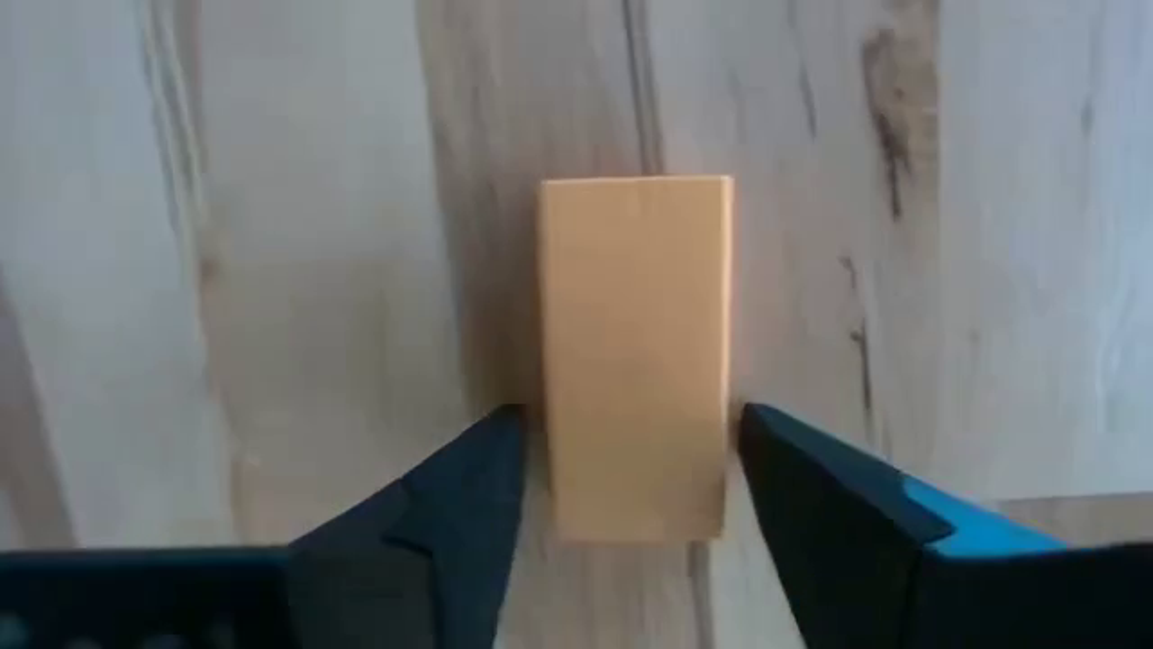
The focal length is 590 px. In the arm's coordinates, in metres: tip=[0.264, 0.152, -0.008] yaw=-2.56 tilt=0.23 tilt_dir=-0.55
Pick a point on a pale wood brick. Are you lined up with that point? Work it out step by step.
Pale wood brick: pixel (635, 343)
Where the gripper would land: (643, 427)
Offset right in the picture ≈ -0.002 m
Offset up in the picture ≈ 0.018 m
Picture right, in the arm's axes = (cos(yaw), sin(yaw)) = (cos(-2.56), sin(-2.56)) = (-0.836, -0.549)
Picture up, in the arm's axes = (-sin(yaw), cos(yaw)) = (0.549, -0.836)
Move = offset right · picture right + offset up · picture up = -0.002 · (-0.836, -0.549) + 0.018 · (0.549, -0.836) = (0.012, -0.014) m
Target = tip + move = (0.264, 0.152) + (0.012, -0.014) = (0.276, 0.138) m
Length of the move = √(0.012² + (-0.014)²) = 0.018 m
Lined up (within 0.02 m)? 0.018 < 0.02, so yes
